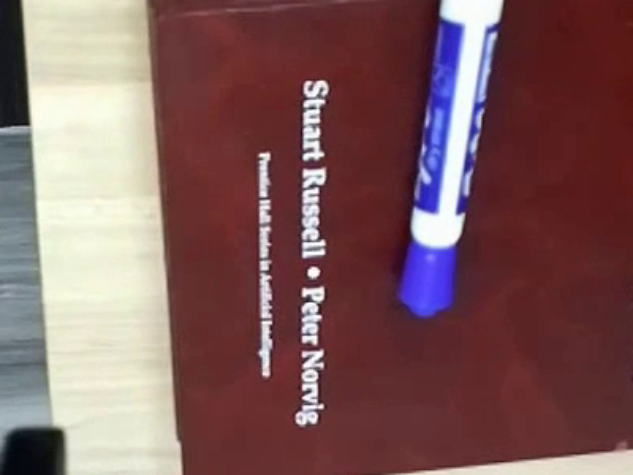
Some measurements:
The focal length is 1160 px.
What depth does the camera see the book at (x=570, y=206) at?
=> The book at (x=570, y=206) sits about 42.3 cm away.
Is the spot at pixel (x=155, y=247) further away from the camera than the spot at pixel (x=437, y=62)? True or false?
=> True
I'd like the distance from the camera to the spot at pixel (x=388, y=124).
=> Maybe 39.8 cm.
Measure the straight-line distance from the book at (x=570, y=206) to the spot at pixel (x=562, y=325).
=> My estimate is 4.8 cm.
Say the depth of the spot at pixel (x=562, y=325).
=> Around 44.3 cm.
